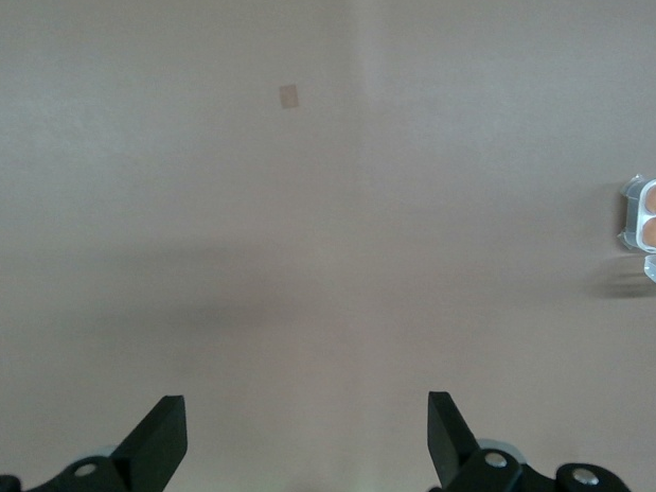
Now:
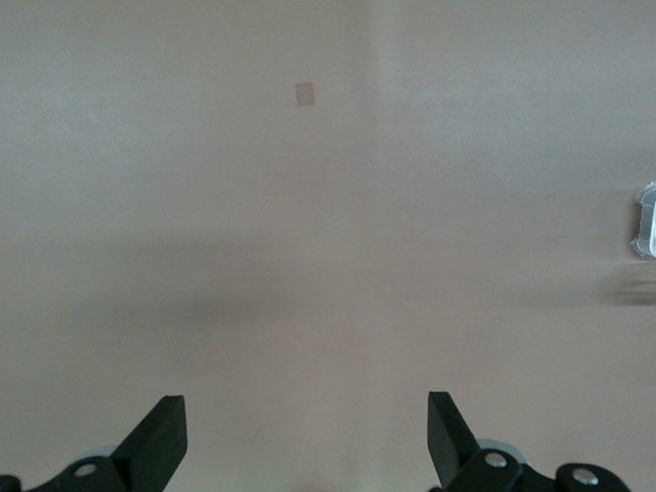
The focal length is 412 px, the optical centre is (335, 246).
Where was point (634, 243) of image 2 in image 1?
[621, 236]
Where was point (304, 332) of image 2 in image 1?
[296, 334]
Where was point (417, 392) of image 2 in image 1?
[410, 391]
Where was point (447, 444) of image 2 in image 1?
on the gripper
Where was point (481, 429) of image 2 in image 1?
[479, 429]
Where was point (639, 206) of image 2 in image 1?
[625, 199]
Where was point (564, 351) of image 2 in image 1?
[555, 346]
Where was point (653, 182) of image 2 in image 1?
[638, 175]
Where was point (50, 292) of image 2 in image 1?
[41, 300]
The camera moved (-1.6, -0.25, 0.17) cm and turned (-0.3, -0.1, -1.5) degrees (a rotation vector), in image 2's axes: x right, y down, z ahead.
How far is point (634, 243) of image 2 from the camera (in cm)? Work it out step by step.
Match in image 1: (621, 236)
Lens distortion: small
Without the rotation = (621, 236) rotated by (0.3, 0.1, 1.5) degrees = (622, 241)
Shift in x = 622 - 634 = -12 px
Pixels from centre = 622 - 335 = 287 px
Depth = (focal length * move right - pixels from centre * move ahead) / shift = (412 * (-1.6) - 287 * 0.17) / (-12) = (-659.2 - 48.79) / (-12) = -707.99 / (-12) = 59.0 cm
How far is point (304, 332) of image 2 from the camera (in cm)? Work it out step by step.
Match in image 1: (296, 334)
Lens distortion: small
Without the rotation = (296, 334) rotated by (0.3, 0.1, 1.5) degrees = (295, 331)
Shift in x = 295 - 304 = -9 px, too small to triangulate
Estimated depth: about 62.1 cm
